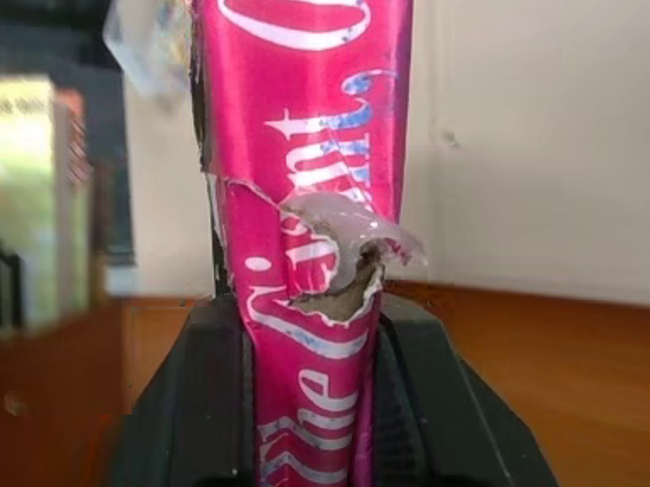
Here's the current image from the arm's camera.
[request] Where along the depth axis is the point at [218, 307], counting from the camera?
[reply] 85 millimetres
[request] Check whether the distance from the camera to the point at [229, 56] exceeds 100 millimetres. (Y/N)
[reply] N
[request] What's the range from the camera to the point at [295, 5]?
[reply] 75 millimetres
